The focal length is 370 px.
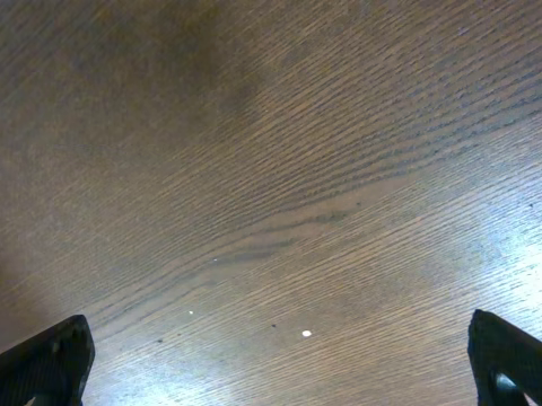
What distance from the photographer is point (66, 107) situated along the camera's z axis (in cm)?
22.4

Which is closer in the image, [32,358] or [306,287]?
[32,358]

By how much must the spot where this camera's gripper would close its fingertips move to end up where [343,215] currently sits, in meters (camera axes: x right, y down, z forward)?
(0.043, -0.027, 0.118)

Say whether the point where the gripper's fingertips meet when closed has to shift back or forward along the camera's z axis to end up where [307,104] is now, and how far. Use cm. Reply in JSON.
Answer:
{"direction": "forward", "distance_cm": 10.3}

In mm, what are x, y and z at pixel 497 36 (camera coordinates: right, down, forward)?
(108, -79, 173)

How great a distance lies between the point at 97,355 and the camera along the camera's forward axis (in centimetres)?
28.1

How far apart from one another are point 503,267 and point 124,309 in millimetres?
245

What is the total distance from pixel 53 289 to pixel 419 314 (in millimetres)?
256

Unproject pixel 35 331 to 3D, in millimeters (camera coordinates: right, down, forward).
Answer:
(-186, 101, 285)

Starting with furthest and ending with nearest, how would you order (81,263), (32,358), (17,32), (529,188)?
(81,263) > (17,32) > (529,188) > (32,358)

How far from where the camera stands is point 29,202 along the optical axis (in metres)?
0.250

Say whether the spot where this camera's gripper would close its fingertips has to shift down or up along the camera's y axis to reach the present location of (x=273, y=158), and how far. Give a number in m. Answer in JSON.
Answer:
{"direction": "up", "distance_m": 0.060}

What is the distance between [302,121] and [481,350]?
0.142m

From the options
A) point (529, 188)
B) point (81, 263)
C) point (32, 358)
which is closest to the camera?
point (32, 358)

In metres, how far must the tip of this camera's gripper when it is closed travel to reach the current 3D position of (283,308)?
0.147

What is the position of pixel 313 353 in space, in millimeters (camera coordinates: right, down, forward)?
(28, 100, 244)

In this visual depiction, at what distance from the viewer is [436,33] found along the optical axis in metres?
0.177

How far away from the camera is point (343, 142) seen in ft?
0.657

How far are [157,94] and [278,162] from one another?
0.081 meters

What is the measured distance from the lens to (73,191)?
0.241 metres

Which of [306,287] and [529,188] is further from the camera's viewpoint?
[306,287]

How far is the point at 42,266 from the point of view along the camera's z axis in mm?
265

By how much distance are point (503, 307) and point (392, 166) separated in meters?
0.106

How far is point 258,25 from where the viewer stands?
19.0cm

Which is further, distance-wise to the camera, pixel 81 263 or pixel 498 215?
pixel 81 263

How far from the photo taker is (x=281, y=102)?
0.200 metres

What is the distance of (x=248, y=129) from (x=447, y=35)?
0.110 m
